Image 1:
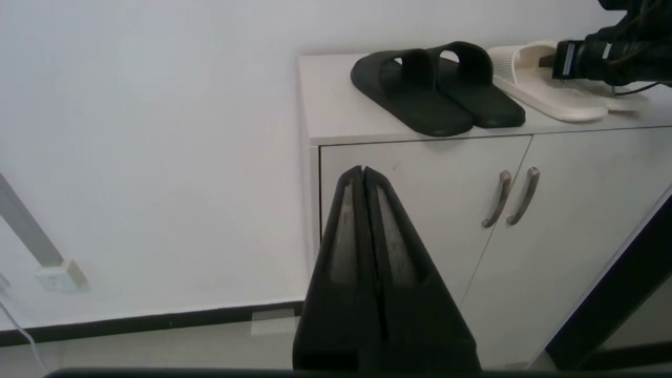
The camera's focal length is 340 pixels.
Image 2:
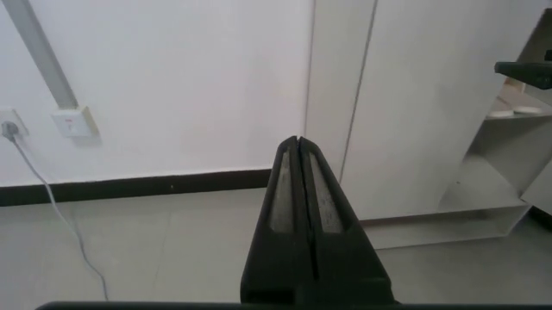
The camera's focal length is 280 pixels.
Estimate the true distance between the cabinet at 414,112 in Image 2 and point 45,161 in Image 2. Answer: about 749 mm
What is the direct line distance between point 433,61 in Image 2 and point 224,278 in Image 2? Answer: about 528 mm
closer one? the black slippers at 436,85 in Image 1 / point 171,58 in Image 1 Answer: the black slippers at 436,85 in Image 1
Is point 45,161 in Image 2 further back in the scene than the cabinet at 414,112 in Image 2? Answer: yes
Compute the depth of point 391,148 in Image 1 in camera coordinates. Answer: about 317 mm
